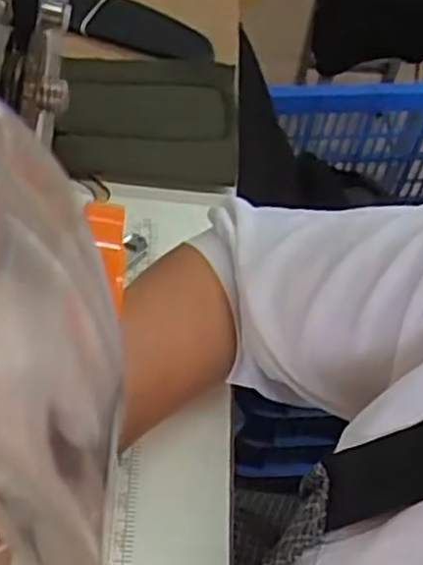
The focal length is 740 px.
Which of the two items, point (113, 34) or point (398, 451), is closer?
point (398, 451)

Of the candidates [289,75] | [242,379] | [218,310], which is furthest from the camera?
[289,75]

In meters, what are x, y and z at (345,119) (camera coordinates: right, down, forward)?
(0.171, -0.208, 1.000)

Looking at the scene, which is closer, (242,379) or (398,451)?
(398,451)

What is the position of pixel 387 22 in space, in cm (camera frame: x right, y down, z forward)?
(30.4, -45.3, 138.6)

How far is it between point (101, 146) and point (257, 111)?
24.0cm

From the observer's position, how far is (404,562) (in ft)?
0.960

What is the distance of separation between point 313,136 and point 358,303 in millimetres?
673

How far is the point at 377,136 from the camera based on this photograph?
1.037 metres

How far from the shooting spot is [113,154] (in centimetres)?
61.7

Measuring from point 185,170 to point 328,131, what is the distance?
44.4 cm

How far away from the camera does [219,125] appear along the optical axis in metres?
0.633

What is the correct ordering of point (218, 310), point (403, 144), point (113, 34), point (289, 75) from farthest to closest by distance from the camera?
point (289, 75) → point (403, 144) → point (113, 34) → point (218, 310)

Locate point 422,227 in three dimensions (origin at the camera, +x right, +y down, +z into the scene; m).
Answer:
(0.100, -0.025, 0.370)

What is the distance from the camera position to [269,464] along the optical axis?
953mm

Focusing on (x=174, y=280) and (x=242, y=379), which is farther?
(x=242, y=379)

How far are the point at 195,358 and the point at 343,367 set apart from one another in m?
0.086

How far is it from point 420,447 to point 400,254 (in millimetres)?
95

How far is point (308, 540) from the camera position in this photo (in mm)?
341

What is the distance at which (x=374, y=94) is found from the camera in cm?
96.8

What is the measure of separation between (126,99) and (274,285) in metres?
0.286

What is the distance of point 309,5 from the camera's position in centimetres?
184.2

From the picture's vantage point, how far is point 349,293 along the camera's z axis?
1.248 ft
